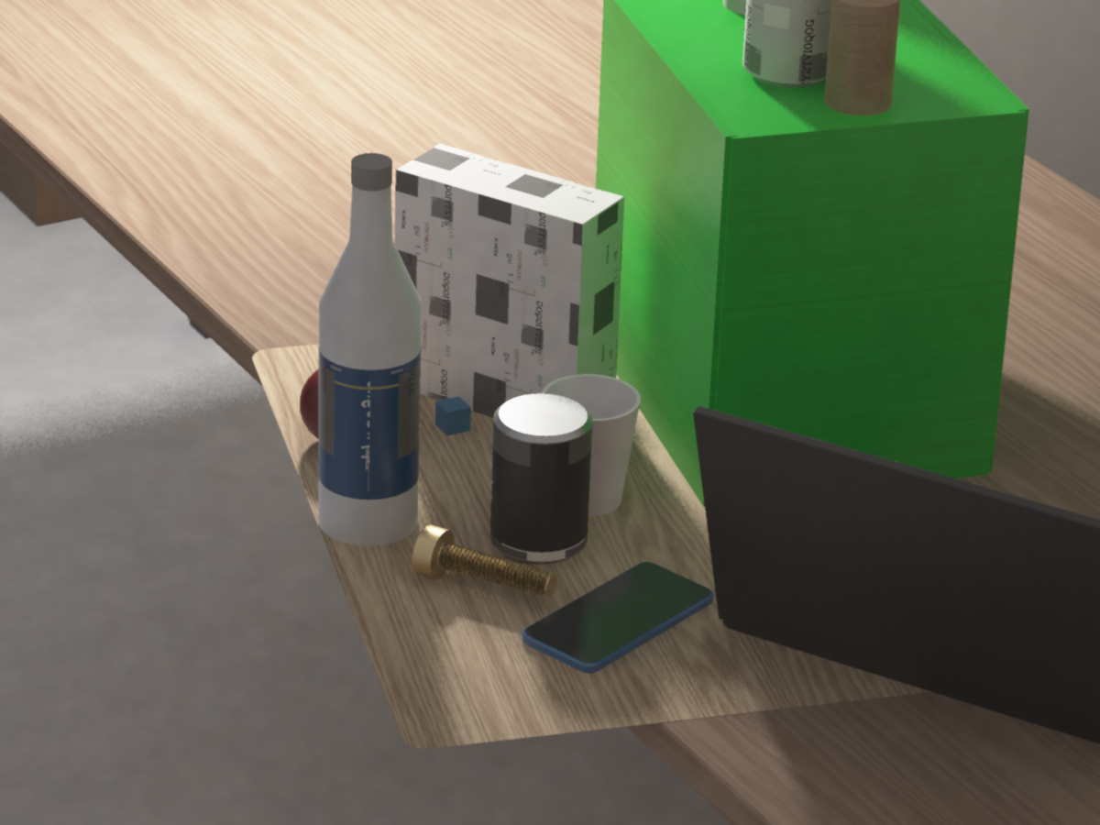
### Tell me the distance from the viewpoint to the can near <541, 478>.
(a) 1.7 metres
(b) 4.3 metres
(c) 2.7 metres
c

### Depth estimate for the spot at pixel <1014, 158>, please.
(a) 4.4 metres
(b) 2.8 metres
b

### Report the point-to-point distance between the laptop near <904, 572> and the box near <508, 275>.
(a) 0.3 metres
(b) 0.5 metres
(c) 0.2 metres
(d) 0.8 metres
b

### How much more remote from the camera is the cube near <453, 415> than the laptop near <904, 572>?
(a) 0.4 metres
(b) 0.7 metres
a

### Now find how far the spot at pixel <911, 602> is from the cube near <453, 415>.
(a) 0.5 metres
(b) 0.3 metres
a

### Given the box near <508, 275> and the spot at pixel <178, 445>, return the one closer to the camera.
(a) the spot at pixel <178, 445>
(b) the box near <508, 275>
b

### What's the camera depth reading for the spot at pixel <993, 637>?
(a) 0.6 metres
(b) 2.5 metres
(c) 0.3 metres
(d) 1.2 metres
b

